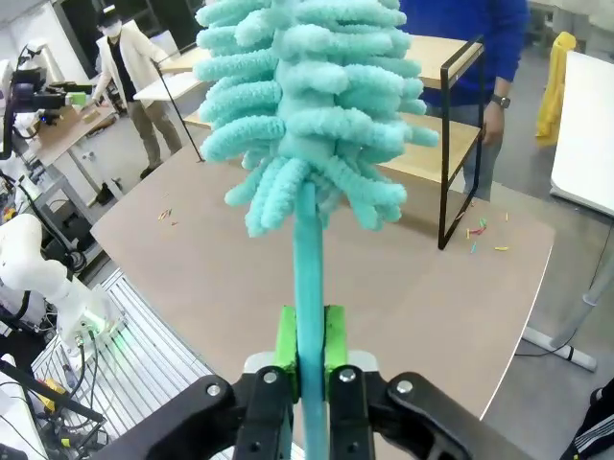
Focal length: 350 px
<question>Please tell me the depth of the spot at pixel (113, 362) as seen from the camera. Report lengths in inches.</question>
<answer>32.3</answer>
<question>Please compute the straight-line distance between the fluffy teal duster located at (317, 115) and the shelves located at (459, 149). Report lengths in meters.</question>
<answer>0.574</answer>
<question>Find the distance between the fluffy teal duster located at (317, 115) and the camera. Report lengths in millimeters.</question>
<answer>92</answer>
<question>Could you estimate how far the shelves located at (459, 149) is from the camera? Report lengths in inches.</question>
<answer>22.8</answer>
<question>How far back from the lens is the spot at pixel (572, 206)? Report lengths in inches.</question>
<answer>61.7</answer>
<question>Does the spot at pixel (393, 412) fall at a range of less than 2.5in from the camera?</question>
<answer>No</answer>
